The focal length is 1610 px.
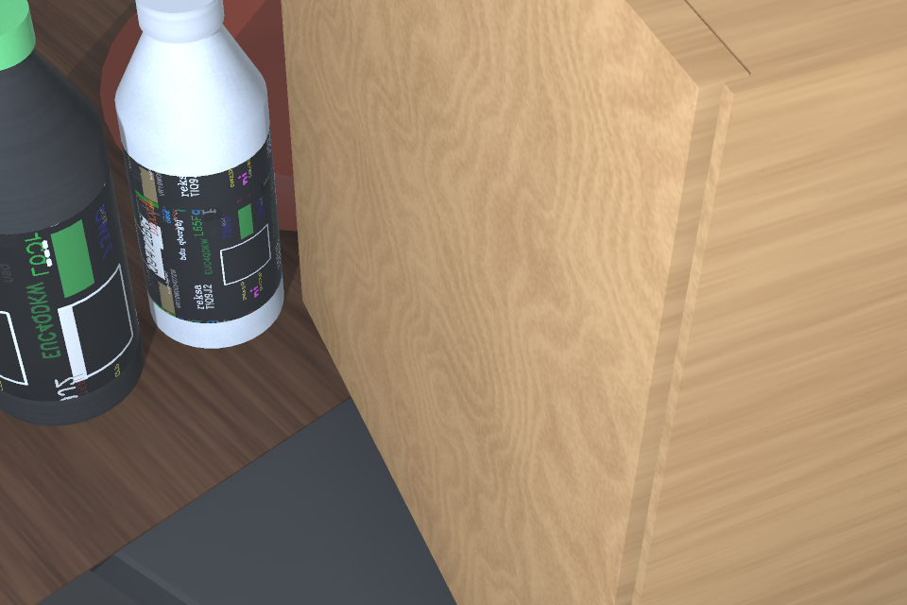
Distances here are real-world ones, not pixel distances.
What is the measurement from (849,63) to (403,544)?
13.10 inches

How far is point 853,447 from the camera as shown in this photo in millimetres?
403

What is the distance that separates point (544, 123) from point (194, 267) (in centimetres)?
28.1

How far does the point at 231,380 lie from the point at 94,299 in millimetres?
76

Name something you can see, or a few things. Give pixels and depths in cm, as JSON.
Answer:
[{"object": "bottle", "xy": [200, 176], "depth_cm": 58.7}]

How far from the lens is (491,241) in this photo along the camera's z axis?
0.425m

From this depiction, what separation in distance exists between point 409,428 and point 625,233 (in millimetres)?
236

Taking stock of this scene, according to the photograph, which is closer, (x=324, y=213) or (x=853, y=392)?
(x=853, y=392)

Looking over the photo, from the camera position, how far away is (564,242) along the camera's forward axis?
0.377 meters

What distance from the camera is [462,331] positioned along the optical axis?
47.3 centimetres

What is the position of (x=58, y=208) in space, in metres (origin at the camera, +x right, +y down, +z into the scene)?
(-0.135, -0.032, 0.550)

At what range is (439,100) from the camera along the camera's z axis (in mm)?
433

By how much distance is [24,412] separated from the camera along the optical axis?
2.038 feet

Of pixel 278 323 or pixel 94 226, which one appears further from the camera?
pixel 278 323

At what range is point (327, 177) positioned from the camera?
0.573 m

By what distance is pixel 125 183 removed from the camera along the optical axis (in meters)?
0.721

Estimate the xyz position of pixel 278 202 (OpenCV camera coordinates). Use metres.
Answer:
(-0.076, -0.043, 0.696)

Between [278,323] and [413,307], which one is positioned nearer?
[413,307]
